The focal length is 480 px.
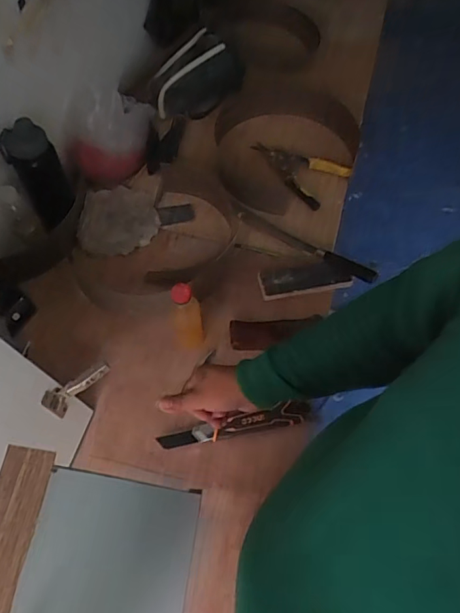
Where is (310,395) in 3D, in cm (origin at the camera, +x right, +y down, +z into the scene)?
(9.4, 10.5, 56.1)

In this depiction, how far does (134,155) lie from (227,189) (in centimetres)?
21.1

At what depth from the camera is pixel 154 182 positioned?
103.9 centimetres

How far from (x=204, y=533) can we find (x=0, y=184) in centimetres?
66.8

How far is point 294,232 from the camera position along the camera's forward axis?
3.208 feet

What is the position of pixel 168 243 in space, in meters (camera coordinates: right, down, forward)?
(-0.127, -0.129, 0.975)

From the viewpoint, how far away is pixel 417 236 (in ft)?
5.459

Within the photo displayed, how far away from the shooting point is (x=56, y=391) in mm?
708

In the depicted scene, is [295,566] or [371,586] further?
[295,566]

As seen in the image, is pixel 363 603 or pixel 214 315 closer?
pixel 363 603

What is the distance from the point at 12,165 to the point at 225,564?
2.418 ft

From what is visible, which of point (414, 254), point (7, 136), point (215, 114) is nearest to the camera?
point (7, 136)

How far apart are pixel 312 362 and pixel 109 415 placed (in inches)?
16.27

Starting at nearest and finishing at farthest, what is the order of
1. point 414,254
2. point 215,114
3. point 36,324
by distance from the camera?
1. point 36,324
2. point 215,114
3. point 414,254

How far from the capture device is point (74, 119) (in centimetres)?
92.6

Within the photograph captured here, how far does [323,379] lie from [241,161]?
0.650 meters

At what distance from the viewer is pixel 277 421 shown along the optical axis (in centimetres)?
77.6

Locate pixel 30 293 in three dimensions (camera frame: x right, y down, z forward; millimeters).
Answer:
(-376, -25, 896)

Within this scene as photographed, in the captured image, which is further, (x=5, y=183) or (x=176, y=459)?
(x=5, y=183)

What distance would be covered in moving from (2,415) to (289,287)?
523 mm

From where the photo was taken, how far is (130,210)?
1.017 m

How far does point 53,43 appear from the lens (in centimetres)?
92.8

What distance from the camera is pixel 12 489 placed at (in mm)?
213
